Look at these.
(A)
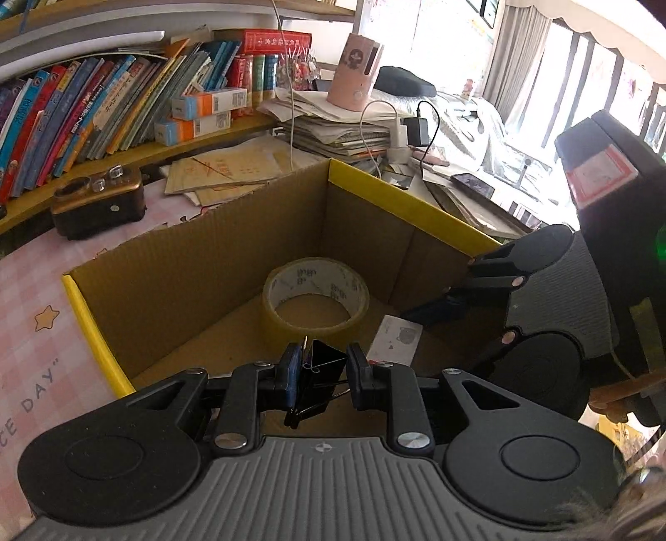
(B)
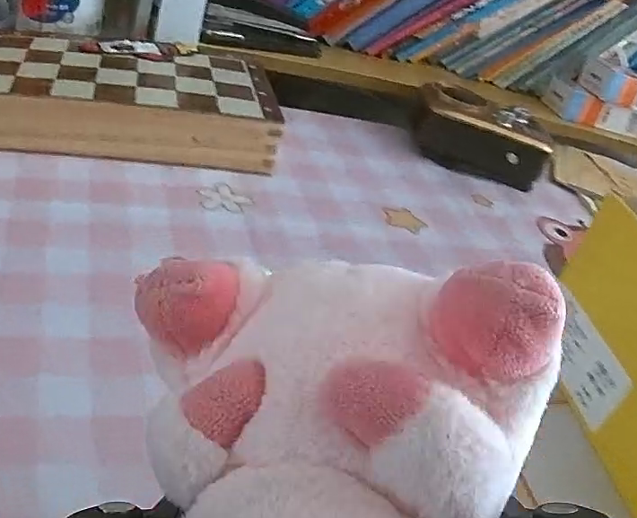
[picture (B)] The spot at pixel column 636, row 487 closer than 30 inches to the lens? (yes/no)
Yes
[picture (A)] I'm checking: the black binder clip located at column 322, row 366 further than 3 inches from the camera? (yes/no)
Yes
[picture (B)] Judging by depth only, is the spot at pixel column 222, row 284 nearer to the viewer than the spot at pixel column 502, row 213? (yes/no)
Yes
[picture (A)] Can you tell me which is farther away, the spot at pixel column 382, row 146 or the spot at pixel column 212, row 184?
The spot at pixel column 382, row 146
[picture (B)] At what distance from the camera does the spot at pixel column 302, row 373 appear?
Around 4.0 inches
